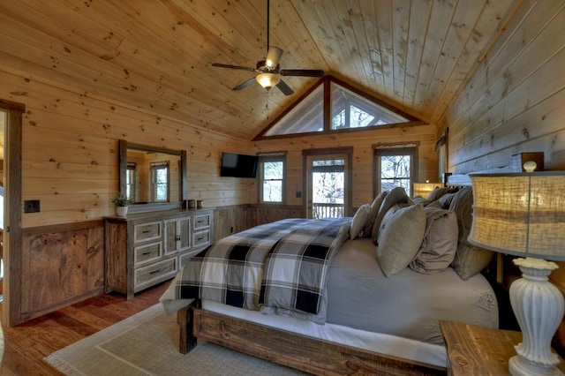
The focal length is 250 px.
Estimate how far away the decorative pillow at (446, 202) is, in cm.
205.0
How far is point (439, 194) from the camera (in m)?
2.59
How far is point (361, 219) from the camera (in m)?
2.32
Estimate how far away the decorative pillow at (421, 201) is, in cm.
260.0
